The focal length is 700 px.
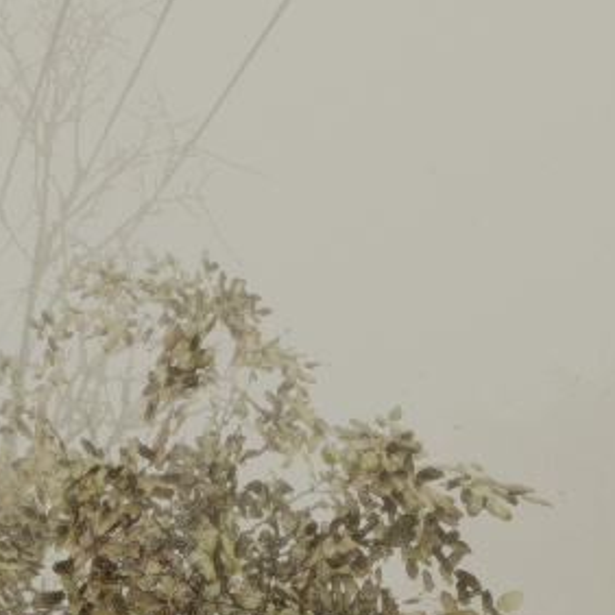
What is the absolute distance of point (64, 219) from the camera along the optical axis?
30.1ft

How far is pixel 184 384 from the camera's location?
2620 millimetres

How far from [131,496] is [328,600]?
92cm

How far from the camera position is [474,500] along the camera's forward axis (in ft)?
9.66

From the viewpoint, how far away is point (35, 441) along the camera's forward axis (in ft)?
9.40

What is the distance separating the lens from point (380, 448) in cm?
270

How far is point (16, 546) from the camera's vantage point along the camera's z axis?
3.55 meters

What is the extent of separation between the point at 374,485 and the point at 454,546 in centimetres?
36

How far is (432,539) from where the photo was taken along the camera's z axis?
3.13 metres

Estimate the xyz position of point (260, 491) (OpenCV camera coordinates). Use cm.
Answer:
(-28, 86, 370)

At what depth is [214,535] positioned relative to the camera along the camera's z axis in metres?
3.10
